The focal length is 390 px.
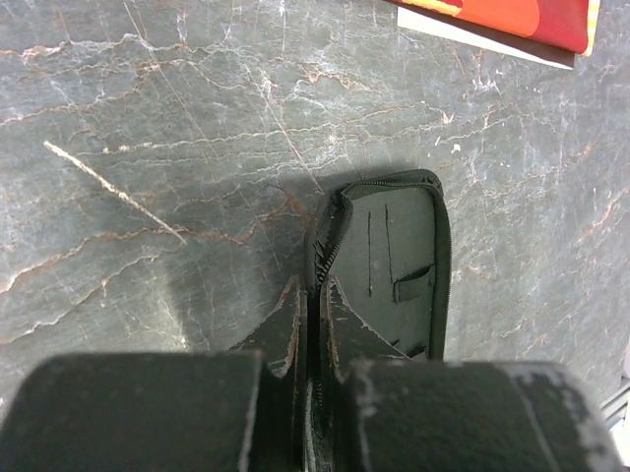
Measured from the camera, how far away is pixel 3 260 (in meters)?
0.149

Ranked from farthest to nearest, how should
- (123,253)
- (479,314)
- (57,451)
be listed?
(479,314)
(123,253)
(57,451)

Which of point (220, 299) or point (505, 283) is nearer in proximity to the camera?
point (220, 299)

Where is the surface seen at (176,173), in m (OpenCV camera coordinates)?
(-0.067, -0.030, 0.180)

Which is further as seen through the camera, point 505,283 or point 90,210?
point 505,283

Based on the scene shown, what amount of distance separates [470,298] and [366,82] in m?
0.207

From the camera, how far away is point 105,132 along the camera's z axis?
6.34 inches

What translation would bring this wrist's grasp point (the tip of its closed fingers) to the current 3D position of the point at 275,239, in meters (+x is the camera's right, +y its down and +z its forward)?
(-0.024, -0.017, 0.067)

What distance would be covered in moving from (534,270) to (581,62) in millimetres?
212

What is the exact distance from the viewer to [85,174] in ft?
0.523

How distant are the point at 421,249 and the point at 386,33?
14.1cm

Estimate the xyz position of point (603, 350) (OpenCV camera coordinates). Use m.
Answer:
(0.414, 0.166, 0.558)

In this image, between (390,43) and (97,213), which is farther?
(390,43)

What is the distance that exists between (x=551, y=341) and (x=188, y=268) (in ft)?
1.438

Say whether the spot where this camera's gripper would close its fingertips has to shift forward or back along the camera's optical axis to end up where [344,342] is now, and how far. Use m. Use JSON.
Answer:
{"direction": "back", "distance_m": 0.065}

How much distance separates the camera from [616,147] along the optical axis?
462 mm

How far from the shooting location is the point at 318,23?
20.8 cm

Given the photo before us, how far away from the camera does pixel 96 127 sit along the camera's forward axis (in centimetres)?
15.9

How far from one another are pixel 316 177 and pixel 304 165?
11 mm

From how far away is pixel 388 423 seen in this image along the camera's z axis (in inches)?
1.20

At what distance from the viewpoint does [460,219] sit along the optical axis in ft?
1.013

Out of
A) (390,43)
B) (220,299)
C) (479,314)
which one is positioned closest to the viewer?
(220,299)

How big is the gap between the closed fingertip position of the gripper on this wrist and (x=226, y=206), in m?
0.074

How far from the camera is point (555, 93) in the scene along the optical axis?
0.361m

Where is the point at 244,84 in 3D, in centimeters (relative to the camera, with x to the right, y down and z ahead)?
(-3.8, -7.6, 19.1)

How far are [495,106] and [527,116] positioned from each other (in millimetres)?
51

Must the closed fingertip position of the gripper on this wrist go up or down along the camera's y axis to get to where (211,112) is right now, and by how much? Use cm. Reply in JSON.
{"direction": "up", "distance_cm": 7.8}
